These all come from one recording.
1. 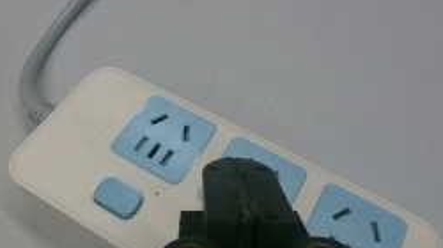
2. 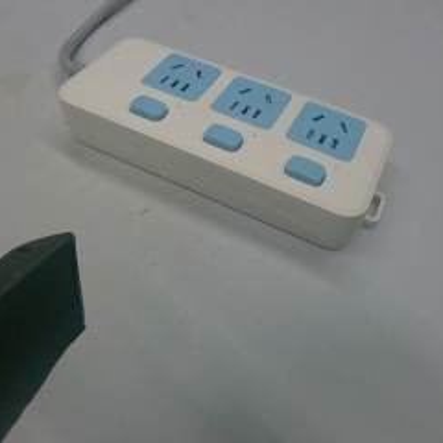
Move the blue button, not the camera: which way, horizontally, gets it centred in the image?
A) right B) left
B
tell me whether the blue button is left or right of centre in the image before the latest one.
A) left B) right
A
